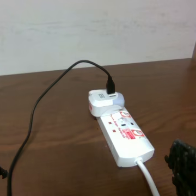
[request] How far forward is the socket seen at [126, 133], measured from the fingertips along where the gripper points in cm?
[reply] About 18.4 cm
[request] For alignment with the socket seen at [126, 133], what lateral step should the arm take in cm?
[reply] 9.0 cm right
